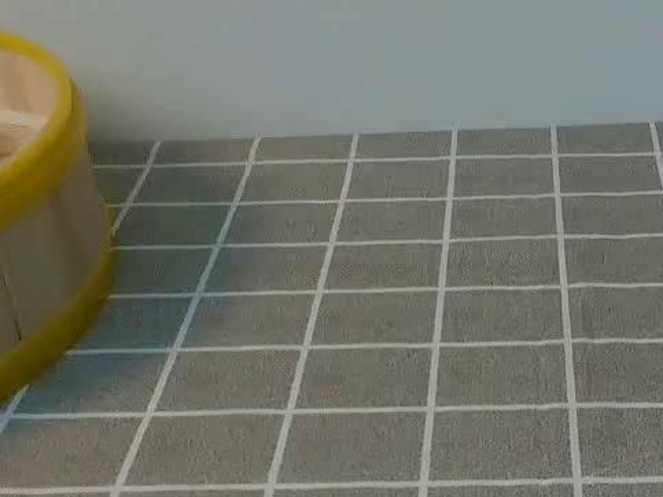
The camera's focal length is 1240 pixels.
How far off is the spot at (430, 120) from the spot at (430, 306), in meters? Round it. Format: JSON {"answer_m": 0.15}
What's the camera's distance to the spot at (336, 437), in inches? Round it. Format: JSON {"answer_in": 15}
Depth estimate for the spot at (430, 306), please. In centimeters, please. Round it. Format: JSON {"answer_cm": 45}
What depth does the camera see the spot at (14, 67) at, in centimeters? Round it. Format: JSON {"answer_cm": 51}
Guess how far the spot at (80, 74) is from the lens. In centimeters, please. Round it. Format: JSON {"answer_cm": 58}
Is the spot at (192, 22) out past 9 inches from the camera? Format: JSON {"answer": true}
